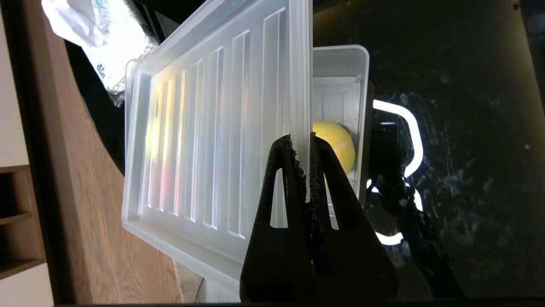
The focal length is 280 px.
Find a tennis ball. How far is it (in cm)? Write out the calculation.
Position in the image: (330, 131)
Edge pixels: (322, 121), (354, 162)
Size in the image = √((354 − 322)² + (162 − 121)²) = 52 px
Real size ≈ 4.9 cm
Depth = focal length × real size ÷ size in the image = 280 × 4.9 ÷ 52 = 26.4 cm
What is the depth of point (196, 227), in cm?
21.3
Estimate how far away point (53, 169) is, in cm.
120.4
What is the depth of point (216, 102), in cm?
20.3
